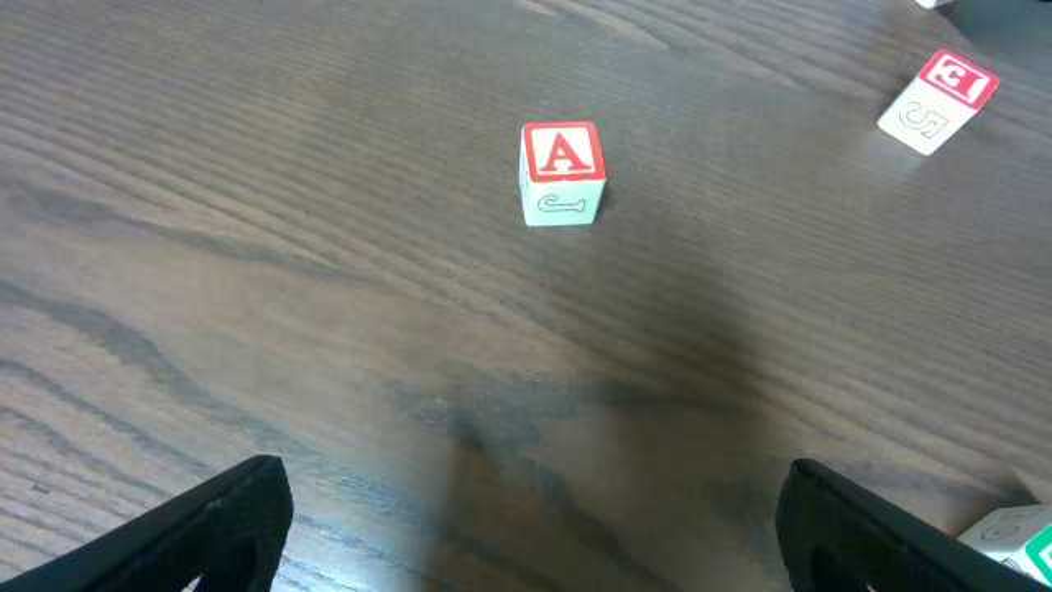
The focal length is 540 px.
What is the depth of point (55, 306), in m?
0.197
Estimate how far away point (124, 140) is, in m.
0.231
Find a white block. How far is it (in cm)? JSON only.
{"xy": [561, 161], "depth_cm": 20.5}
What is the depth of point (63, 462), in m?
0.175
